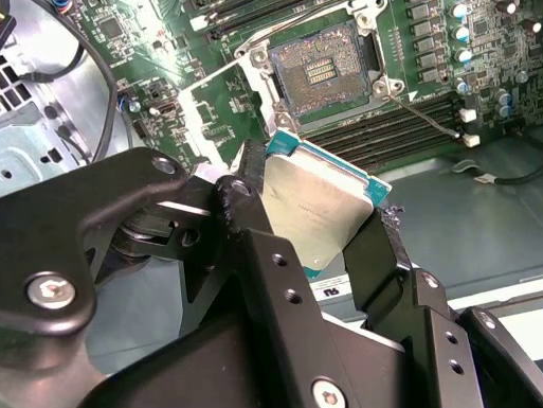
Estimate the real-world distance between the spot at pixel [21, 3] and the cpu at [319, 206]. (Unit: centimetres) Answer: I get 27.0 centimetres.
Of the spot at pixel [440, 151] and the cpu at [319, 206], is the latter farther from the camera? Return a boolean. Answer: False
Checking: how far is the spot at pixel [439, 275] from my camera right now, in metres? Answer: The camera is 0.231 metres from the spot at pixel [439, 275].
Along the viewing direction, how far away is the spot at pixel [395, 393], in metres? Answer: It's roughly 0.078 metres from the lens.
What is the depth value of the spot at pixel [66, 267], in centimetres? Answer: Looks like 6.8 centimetres.
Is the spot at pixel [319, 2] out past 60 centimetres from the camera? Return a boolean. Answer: False
